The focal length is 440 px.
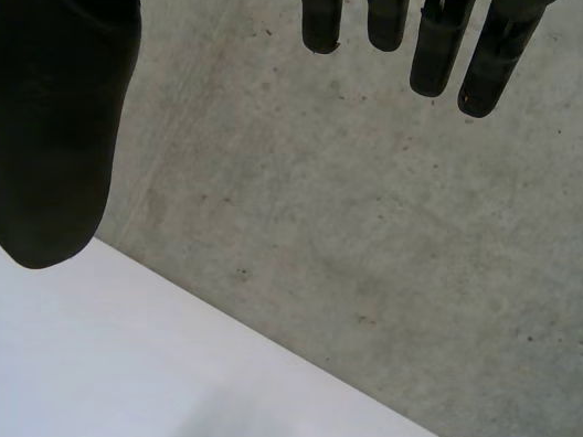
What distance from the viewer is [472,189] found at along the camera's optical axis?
2.048ft

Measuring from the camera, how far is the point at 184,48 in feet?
2.191

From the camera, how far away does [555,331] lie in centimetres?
63.0

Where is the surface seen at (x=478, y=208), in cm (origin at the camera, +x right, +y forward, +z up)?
(27.3, 62.6, 1.5)

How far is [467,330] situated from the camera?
0.657 metres

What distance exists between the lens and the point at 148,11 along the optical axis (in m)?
0.668

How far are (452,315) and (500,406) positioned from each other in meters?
0.162

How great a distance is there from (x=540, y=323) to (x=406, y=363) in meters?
0.206

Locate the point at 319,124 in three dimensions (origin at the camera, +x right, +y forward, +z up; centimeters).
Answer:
(4.3, 65.0, 14.2)

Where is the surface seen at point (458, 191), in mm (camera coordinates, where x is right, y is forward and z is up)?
(245, 628, 40)

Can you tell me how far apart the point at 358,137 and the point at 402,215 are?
5.30 inches

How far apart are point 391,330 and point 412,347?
41 millimetres

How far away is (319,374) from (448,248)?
281 mm

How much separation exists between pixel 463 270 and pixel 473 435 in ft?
0.869

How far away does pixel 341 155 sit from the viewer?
65.2 centimetres

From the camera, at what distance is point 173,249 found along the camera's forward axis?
28.47 inches

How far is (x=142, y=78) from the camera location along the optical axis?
68.7cm

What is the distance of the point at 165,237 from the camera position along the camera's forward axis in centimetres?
72.3
